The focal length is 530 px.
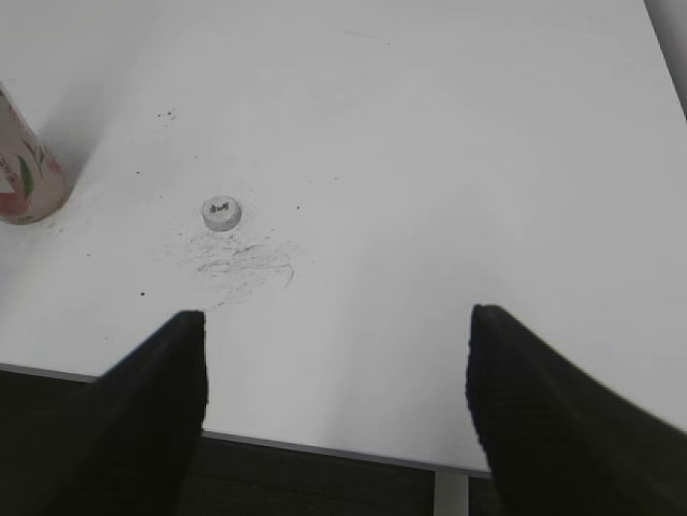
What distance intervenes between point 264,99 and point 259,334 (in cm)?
24.9

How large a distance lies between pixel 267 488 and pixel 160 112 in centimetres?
81.6

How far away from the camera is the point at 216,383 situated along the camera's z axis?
35.7cm

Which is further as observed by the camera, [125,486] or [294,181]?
[294,181]

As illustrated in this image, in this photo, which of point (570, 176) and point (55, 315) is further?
point (570, 176)

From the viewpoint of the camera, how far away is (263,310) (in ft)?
1.27

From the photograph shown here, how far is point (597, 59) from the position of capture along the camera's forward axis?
1.777 feet

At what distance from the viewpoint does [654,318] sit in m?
0.38

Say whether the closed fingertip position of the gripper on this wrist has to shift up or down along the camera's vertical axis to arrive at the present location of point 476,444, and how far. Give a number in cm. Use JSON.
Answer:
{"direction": "down", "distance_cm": 10.4}

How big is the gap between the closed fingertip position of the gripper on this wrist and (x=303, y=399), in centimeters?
24.5

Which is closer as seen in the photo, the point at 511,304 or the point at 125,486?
the point at 125,486

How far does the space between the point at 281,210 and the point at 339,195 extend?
51mm

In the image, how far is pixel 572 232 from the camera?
1.387 feet

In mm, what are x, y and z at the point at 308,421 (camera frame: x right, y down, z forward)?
(-24, 119, 342)

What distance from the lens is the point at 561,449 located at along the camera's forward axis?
0.249 feet

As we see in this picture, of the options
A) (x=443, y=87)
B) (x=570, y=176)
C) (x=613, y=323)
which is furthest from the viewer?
(x=443, y=87)

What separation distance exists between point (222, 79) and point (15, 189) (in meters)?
0.22

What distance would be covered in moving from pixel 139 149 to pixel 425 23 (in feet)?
1.09

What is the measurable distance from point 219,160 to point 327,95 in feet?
0.42

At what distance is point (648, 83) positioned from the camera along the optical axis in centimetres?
52.1

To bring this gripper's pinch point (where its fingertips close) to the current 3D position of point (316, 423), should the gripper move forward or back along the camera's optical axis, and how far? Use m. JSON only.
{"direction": "forward", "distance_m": 0.221}

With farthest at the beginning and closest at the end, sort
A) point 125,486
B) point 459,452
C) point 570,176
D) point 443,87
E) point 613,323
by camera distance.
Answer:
point 443,87, point 570,176, point 613,323, point 459,452, point 125,486

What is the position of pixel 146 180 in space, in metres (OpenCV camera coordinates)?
(-0.174, -0.051, 0.460)

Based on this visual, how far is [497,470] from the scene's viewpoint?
0.10 metres

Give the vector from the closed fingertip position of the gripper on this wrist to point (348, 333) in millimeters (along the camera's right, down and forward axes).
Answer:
(3, 43, 255)

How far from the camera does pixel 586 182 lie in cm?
45.2

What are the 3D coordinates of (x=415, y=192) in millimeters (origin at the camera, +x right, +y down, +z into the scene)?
(59, -39, 449)
